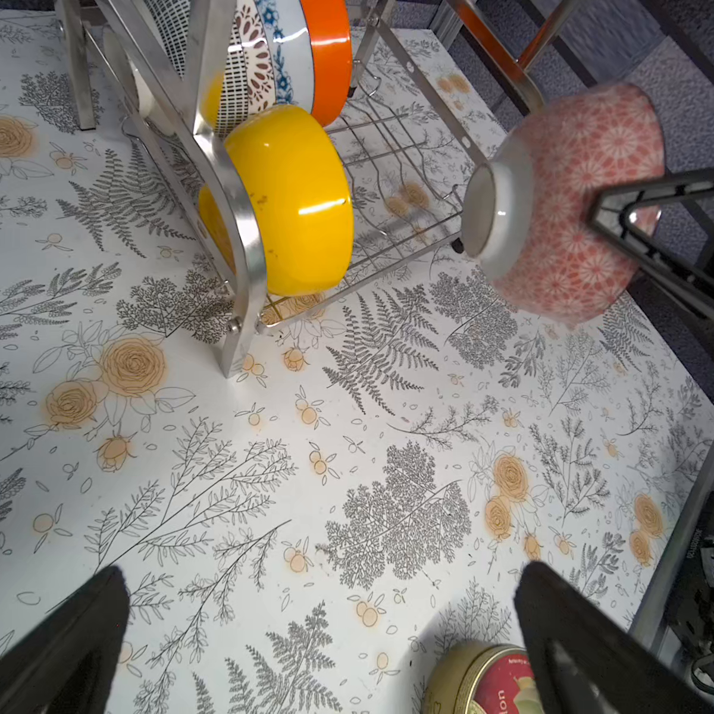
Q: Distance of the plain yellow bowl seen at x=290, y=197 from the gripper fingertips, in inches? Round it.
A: 7
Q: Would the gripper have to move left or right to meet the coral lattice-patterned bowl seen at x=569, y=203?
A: right
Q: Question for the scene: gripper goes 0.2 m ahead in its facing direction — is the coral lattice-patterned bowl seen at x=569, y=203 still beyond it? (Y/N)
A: N.
